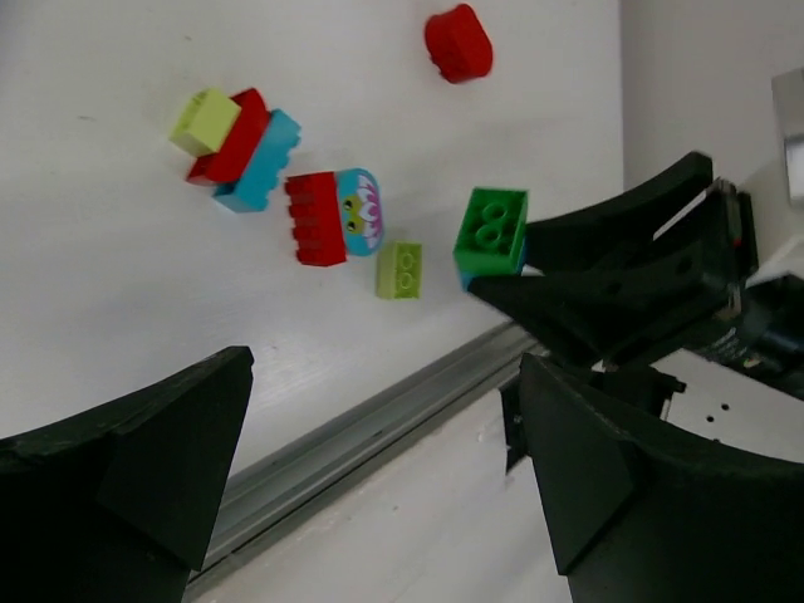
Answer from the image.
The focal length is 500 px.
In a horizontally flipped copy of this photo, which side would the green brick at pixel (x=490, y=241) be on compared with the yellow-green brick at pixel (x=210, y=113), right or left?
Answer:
Left.
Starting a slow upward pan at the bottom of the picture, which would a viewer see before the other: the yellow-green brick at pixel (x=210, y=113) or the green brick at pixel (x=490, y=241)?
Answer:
The green brick.
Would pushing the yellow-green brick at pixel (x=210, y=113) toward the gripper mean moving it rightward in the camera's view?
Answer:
Yes.
